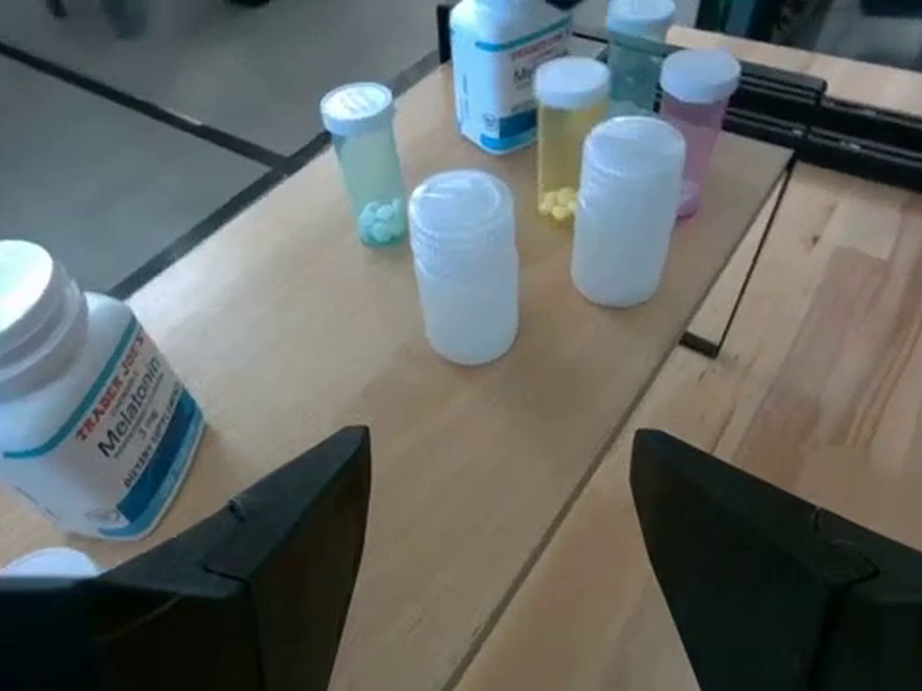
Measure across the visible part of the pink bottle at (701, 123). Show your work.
Actual span ≈ 5.8 cm
Edge pixels: (701, 50), (701, 194)
Span in the image = 194 - 50 = 144 px
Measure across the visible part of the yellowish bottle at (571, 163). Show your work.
Actual span ≈ 6.6 cm
Edge pixels: (571, 58), (571, 225)
Span in the image = 225 - 58 = 167 px
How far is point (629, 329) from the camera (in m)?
0.224
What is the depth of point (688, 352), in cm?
40.0
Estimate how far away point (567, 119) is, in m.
0.214
